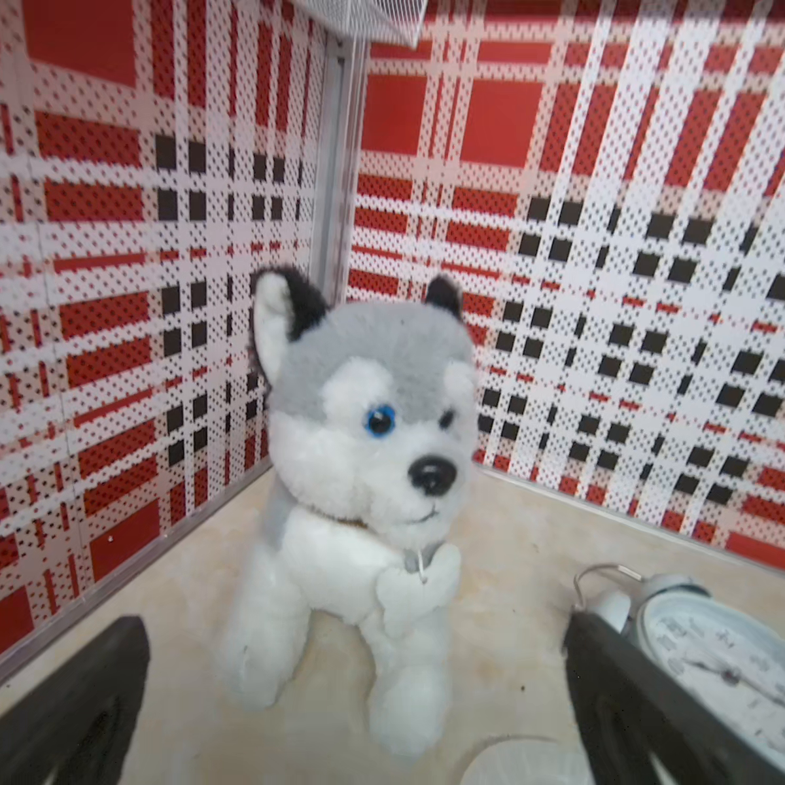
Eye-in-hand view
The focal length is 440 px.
Prompt: If someone looked at this image through the back of the sheet, on which side of the white alarm clock near x=729, y=661 would they see the grey plush toy near x=367, y=369, right or left?
Response: right

Prompt: Looking at this photo, which side of the grey plush toy near x=367, y=369 holds the white alarm clock near x=729, y=661, left or right?
Response: right

